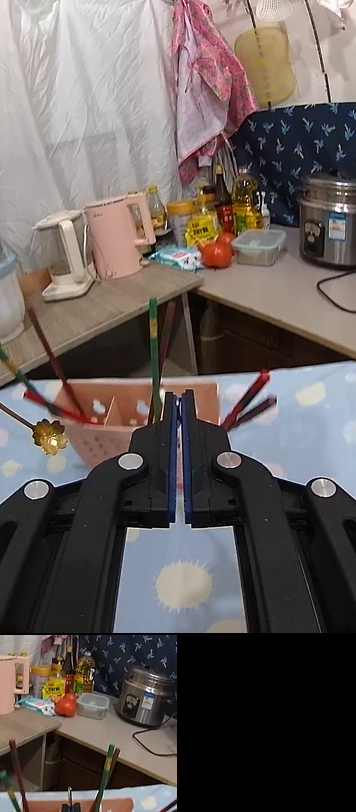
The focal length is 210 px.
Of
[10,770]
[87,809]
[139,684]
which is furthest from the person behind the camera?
[10,770]

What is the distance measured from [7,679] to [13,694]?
78mm

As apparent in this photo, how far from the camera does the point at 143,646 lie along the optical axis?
3.684 ft

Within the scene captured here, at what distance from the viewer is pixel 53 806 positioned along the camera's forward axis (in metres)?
0.313

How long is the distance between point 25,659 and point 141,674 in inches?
19.60

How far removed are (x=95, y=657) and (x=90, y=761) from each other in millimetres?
744

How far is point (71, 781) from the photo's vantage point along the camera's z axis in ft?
3.315

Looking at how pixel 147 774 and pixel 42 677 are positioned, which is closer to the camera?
pixel 147 774

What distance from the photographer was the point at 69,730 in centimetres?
81.7

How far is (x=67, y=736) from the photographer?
0.782 m

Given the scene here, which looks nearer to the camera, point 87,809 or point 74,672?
point 87,809

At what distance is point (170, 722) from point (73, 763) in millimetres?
615

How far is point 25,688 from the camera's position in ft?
2.629

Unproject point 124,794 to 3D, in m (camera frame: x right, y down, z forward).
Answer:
(0.103, 0.194, 0.540)

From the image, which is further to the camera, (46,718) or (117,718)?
(117,718)

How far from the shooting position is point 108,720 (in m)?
0.970

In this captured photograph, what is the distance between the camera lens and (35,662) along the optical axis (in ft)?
3.678

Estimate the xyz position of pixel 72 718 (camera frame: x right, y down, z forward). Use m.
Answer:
(-0.069, -0.022, 0.920)

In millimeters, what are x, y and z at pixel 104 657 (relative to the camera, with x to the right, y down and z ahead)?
(105, -426, 1291)

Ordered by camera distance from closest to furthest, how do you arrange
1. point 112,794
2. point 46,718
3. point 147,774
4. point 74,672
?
point 112,794
point 147,774
point 46,718
point 74,672

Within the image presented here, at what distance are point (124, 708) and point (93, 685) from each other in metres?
0.509

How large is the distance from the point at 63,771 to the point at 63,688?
0.418 meters

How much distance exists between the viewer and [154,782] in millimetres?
678
